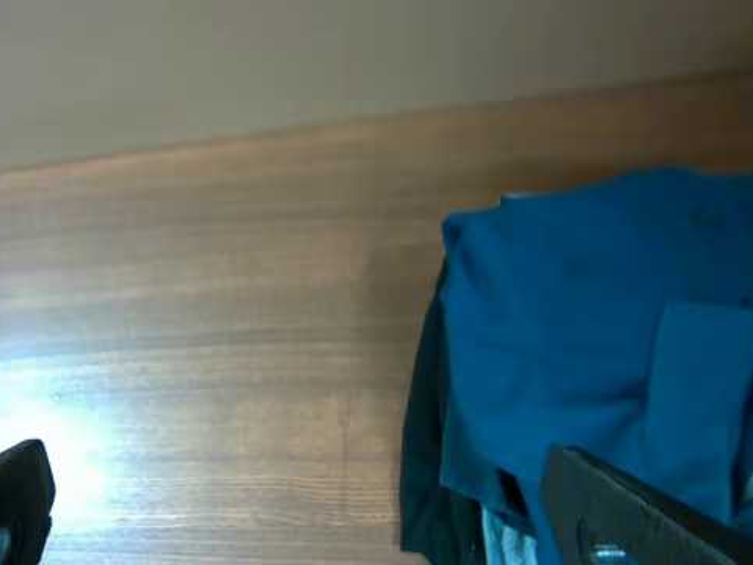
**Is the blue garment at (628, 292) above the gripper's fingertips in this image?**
yes

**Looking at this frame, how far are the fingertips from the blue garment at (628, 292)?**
28 cm

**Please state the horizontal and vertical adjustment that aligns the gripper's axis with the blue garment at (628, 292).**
right: 19 cm / down: 6 cm

